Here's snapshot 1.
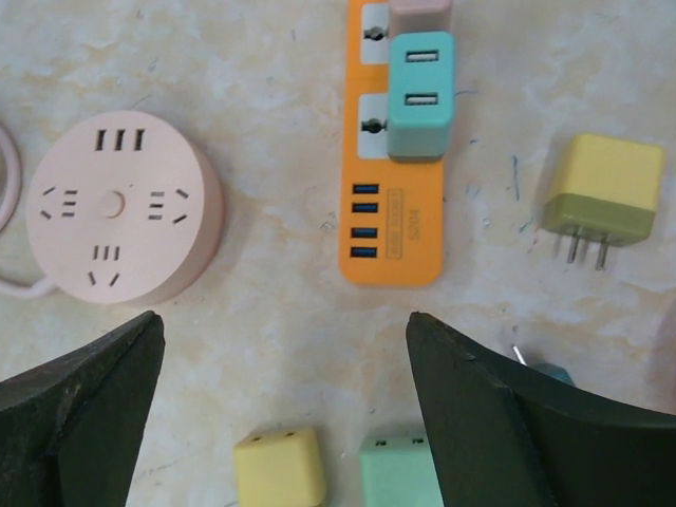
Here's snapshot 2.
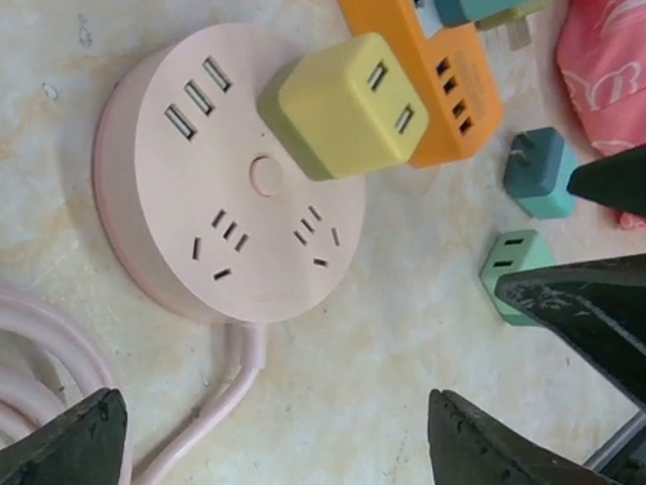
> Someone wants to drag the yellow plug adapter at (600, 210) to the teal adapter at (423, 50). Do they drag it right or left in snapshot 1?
left
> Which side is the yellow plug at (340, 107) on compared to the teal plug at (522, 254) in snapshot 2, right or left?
left
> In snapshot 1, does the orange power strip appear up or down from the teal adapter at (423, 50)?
down
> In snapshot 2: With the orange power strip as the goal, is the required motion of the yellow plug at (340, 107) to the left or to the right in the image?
right
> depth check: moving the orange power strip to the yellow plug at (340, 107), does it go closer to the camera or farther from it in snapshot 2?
closer
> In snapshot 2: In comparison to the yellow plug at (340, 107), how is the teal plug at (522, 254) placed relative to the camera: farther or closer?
farther
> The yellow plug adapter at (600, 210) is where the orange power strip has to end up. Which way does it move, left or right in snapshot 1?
right
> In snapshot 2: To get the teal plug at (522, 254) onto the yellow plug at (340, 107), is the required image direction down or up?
up
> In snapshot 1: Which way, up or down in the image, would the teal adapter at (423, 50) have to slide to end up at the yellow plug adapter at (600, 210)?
down
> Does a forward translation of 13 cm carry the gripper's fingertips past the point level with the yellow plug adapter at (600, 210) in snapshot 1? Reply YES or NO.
YES
